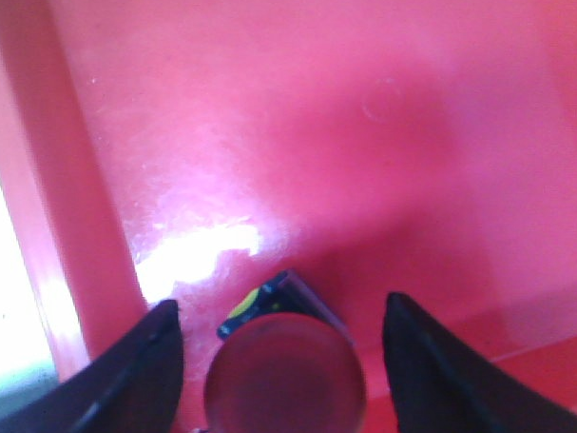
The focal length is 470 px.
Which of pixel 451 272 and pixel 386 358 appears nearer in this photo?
pixel 386 358

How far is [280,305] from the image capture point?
152 millimetres

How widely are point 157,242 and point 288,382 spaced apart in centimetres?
10.0

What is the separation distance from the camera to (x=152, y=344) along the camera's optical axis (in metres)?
0.090

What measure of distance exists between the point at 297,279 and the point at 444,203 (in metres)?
0.069

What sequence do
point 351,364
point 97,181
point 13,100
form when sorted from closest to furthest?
point 351,364
point 13,100
point 97,181

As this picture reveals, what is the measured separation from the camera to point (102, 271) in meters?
0.174

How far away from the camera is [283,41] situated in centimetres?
18.8

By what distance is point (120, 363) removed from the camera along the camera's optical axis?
0.083 m

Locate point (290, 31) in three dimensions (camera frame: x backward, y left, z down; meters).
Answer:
(-0.188, -0.001, -0.075)

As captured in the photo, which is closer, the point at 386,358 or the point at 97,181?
the point at 386,358

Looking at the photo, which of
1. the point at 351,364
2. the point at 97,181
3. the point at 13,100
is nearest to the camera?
the point at 351,364

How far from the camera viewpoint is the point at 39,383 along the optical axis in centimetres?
18.7

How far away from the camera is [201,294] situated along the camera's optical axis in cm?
18.8

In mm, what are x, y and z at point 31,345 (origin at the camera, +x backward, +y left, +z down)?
(-187, 102, 51)

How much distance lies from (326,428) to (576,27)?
0.180m

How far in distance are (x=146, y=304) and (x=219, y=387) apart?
0.087 meters

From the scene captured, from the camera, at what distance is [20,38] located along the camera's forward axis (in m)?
0.168

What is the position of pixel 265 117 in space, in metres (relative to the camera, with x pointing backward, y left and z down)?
(-0.189, 0.009, -0.040)

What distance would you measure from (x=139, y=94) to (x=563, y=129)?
0.554ft

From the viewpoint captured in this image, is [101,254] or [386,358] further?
[101,254]

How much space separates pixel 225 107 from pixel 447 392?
0.463 feet

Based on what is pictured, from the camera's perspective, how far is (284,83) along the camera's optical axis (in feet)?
0.619
